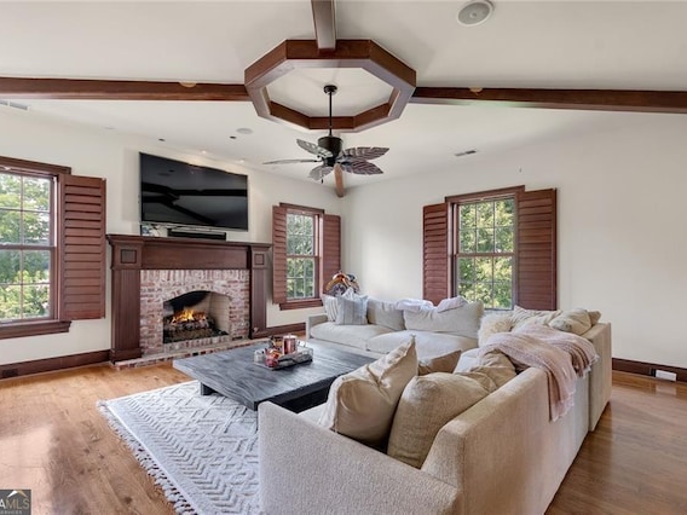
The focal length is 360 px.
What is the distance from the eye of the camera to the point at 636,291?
3969 millimetres

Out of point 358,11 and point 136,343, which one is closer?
point 358,11

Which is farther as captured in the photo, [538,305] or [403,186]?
[403,186]

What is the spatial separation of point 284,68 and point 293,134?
1822mm

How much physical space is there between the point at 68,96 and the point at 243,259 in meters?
2.95

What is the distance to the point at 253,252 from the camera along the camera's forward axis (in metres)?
5.55

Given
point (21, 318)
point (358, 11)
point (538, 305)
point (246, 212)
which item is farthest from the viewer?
point (246, 212)

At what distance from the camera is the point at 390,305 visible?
15.1ft

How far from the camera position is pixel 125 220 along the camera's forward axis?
447cm

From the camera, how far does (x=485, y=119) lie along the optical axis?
3823 mm

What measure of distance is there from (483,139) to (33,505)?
498 centimetres

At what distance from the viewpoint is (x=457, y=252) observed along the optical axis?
5.53 meters

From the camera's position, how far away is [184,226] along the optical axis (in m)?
4.86

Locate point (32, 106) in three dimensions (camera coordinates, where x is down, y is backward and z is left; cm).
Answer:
(-151, -359, 312)

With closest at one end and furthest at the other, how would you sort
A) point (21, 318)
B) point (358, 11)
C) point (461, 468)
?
point (461, 468), point (358, 11), point (21, 318)

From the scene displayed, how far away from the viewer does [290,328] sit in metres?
6.16

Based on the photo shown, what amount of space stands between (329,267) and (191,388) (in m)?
3.74

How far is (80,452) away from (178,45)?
2.78m

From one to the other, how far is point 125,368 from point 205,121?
2936 mm

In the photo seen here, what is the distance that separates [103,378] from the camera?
12.4 feet

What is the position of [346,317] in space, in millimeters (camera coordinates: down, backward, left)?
(760, -4575, -39)

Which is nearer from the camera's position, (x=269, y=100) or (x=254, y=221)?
(x=269, y=100)

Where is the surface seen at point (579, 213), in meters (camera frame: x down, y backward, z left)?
(-0.53, -4.36, -2.85)
